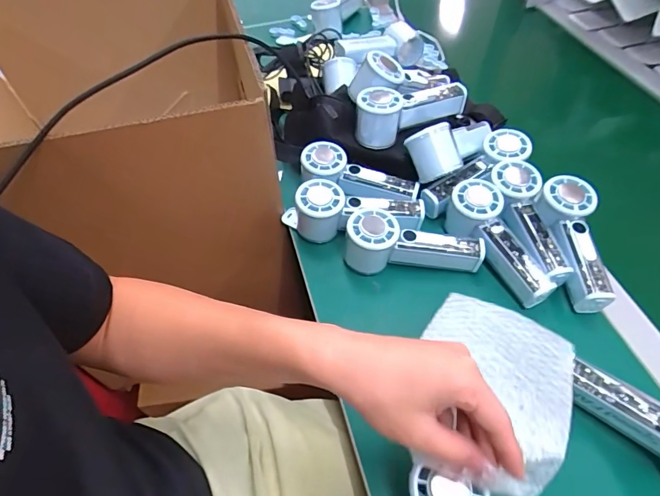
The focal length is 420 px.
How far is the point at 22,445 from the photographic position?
0.679ft

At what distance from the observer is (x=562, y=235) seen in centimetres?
47.6

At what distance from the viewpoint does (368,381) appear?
10.52 inches

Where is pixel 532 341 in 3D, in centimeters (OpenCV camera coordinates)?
(18.5, 8.5, 38.2)

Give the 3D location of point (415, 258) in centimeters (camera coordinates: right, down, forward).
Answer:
(9.8, 1.2, 48.0)

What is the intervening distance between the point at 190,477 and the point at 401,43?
27.62 inches

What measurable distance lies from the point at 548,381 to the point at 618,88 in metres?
0.723

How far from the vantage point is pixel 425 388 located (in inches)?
10.26

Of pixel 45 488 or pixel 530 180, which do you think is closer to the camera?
pixel 45 488

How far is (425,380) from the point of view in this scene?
0.858ft

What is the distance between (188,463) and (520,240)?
0.413 m

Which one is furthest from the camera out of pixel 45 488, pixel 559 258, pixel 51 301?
pixel 559 258

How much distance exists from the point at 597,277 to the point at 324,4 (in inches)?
26.57

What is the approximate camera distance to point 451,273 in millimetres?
488

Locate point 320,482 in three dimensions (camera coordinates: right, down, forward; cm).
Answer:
(-0.9, 22.7, 40.6)

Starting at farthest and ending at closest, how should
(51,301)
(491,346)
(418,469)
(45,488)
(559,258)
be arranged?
(559,258)
(491,346)
(418,469)
(51,301)
(45,488)

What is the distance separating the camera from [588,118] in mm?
925

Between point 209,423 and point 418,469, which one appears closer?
point 418,469

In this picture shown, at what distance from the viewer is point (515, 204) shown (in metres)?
0.491

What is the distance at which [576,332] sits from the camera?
45.5 cm

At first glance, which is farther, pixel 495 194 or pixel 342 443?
pixel 495 194

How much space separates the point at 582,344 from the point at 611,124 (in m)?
0.596

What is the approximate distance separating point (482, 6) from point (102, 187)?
101.3 centimetres
